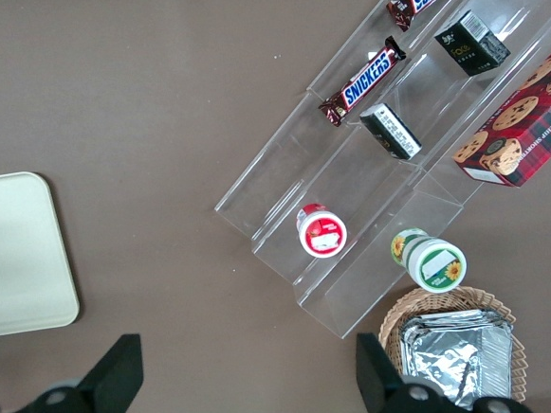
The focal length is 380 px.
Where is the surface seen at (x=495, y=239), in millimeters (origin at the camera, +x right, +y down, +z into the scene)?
(369, 55, 635)

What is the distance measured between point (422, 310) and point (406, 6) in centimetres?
47.1

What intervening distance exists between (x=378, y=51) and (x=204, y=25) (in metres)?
0.26

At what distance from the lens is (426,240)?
39.4 centimetres

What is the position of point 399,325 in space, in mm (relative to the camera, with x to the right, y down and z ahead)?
(209, 201, 635)

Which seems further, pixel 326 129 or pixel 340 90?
pixel 326 129

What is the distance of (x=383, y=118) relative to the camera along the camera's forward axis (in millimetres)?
418

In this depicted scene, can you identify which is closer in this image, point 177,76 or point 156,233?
point 177,76

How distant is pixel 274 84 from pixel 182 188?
0.717 ft

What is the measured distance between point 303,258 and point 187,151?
25.0cm

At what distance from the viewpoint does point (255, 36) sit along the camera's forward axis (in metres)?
0.56

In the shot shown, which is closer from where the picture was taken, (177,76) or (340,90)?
(340,90)

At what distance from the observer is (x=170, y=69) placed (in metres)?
0.57

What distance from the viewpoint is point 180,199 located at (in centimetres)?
60.6

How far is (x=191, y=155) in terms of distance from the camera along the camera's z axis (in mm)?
594

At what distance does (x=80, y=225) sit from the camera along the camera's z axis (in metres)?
0.61

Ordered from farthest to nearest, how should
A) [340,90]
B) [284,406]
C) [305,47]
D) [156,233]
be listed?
[284,406] → [156,233] → [305,47] → [340,90]

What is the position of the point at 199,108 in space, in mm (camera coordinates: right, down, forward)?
(-117, -151, 579)

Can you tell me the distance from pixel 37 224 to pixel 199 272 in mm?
266

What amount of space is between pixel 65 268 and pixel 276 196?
0.36m

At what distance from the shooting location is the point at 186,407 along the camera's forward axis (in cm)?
67.0

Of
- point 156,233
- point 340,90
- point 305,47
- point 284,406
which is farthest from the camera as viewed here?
point 284,406

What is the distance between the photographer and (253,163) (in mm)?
594
